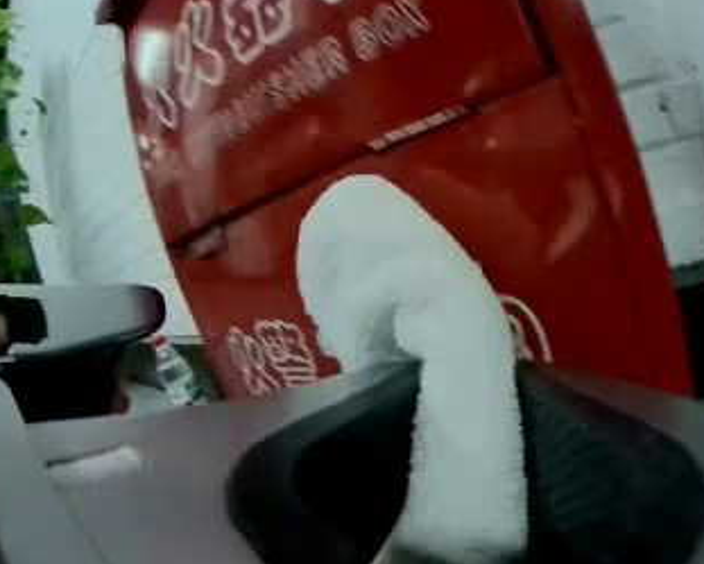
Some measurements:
<question>Which one's nearer, the point at 422,340 or the point at 544,438? Reply in plain English.</question>
<answer>The point at 544,438.</answer>
<question>What's the range from the camera to the point at 469,383? Report lengths in inches. Reply in plain English.</question>
<answer>Its depth is about 3.8 in.</answer>
<question>Where along the depth axis is the point at 385,282, counting from the camera? Report lengths in inches. Reply in plain English.</question>
<answer>I'd estimate 4.5 in.</answer>
